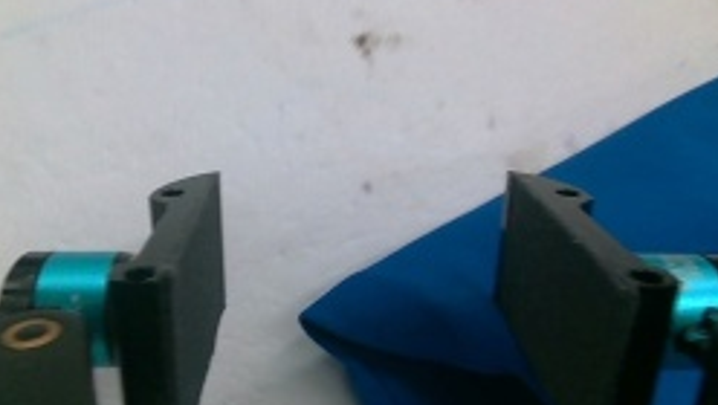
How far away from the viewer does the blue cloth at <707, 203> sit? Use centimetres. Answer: 14.6 cm, roughly.
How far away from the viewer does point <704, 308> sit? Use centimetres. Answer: 8.2 cm, roughly.
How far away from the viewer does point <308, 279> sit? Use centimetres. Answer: 12.6 cm, roughly.
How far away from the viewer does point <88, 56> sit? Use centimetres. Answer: 14.4 cm, roughly.
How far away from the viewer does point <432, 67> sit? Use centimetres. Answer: 16.5 cm, roughly.
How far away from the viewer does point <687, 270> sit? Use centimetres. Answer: 8.5 cm, roughly.
